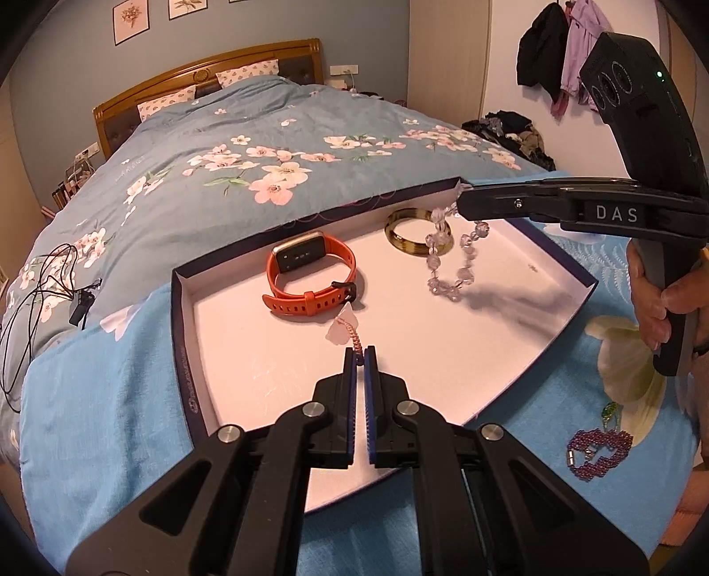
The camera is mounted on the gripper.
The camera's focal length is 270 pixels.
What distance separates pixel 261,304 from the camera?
7.5 inches
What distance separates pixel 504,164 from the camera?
23.7 inches
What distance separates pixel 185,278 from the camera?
7.2 inches
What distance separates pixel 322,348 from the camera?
6.6 inches
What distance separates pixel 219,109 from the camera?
46.1 inches
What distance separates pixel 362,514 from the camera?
4.0 inches
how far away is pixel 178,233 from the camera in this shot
13.4 inches
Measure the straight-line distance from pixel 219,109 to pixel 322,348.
64.6 inches
